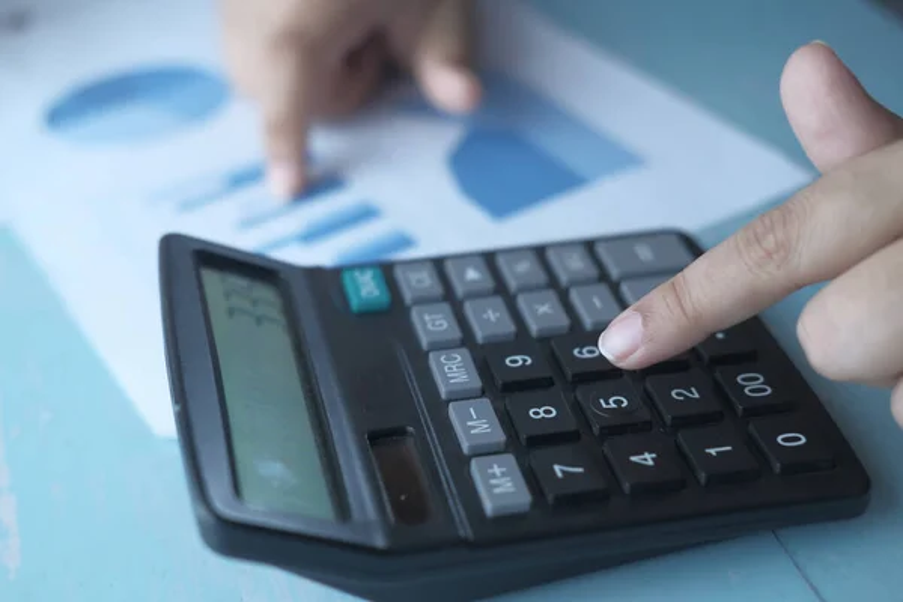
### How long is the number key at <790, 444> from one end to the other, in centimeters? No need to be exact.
2

